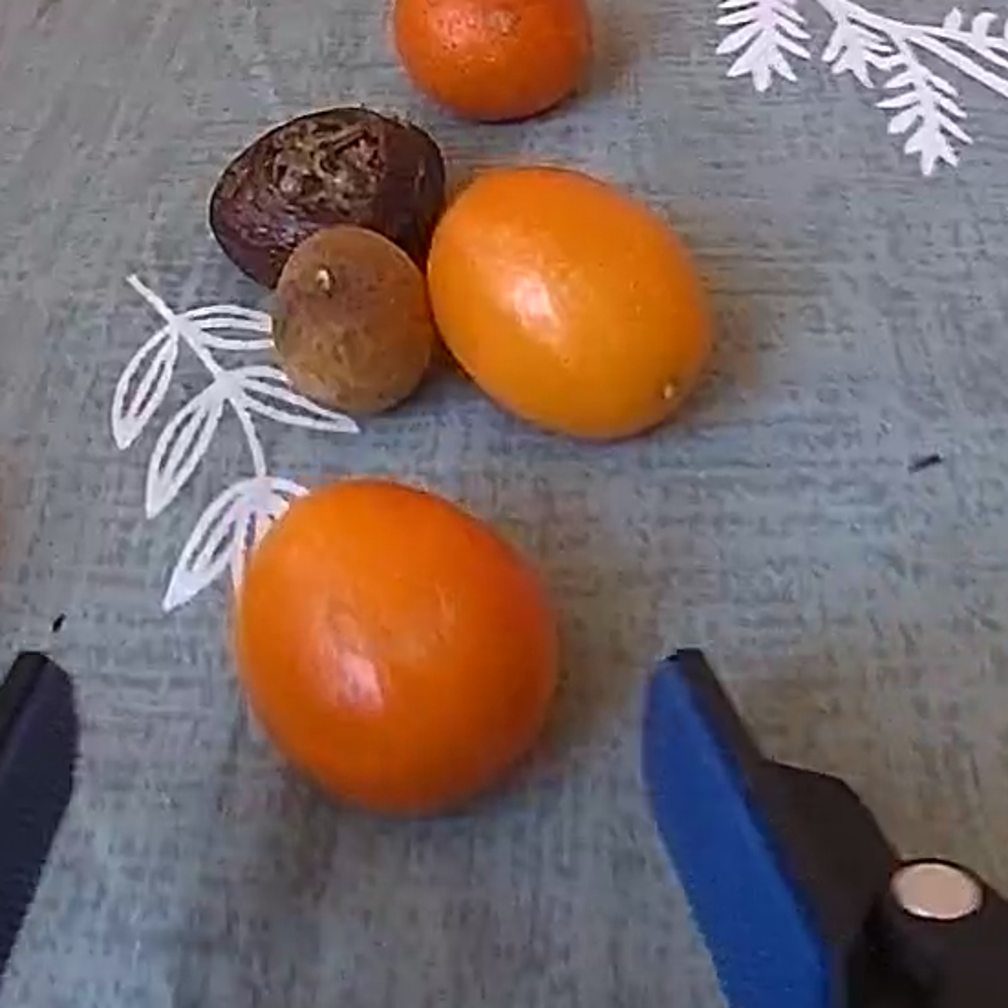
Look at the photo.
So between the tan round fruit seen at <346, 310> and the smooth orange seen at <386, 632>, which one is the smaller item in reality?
the tan round fruit
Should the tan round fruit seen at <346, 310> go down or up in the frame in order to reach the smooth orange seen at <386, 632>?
down
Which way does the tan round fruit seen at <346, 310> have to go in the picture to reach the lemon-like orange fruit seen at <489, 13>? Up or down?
up
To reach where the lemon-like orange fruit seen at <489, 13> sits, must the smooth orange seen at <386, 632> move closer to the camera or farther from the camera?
farther
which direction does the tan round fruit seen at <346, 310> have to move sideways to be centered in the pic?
right
